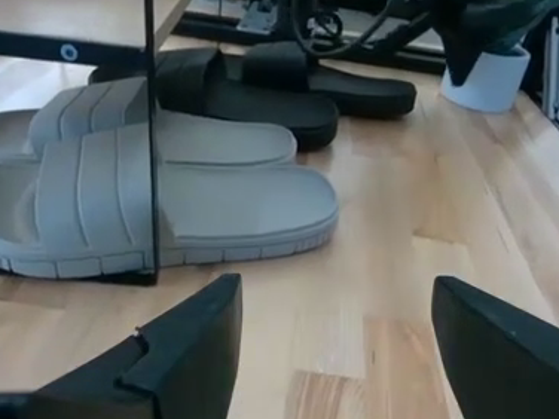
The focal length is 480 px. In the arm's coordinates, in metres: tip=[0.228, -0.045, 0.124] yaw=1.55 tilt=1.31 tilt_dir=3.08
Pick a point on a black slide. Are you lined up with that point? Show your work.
Black slide: pixel (199, 92)
Where the gripper would land if lowered straight down: below the picture
Error right in the picture ≈ -0.089 m
Error up in the picture ≈ 0.367 m
Picture right, in the arm's axes = (cos(yaw), sin(yaw)) = (cos(1.55), sin(1.55)) = (0.021, 1.000)
Picture up, in the arm's axes = (-sin(yaw), cos(yaw)) = (-1.000, 0.021)
Move = error right × picture right + error up × picture up = -0.089 × (0.021, 1.000) + 0.367 × (-1.000, 0.021) = (-0.369, -0.081) m
New position = tip + move = (0.228, -0.045) + (-0.369, -0.081) = (-0.141, -0.126) m
Distance to move = √((-0.369)² + (-0.081)²) = 0.378 m
Lined up (within 0.02 m)? 0.378 ≥ 0.02, so no
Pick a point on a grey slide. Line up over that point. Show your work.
Grey slide: pixel (51, 219)
Where the gripper would land if lowered straight down: below the picture
Error right in the picture ≈ -0.144 m
Error up in the picture ≈ 0.155 m
Picture right, in the arm's axes = (cos(yaw), sin(yaw)) = (cos(1.55), sin(1.55)) = (0.021, 1.000)
Picture up, in the arm's axes = (-sin(yaw), cos(yaw)) = (-1.000, 0.021)
Move = error right × picture right + error up × picture up = -0.144 × (0.021, 1.000) + 0.155 × (-1.000, 0.021) = (-0.158, -0.141) m
New position = tip + move = (0.228, -0.045) + (-0.158, -0.141) = (0.070, -0.186) m
Distance to move = √((-0.158)² + (-0.141)²) = 0.212 m
Lined up to begin with (within 0.02 m)? 0.212 ≥ 0.02, so no
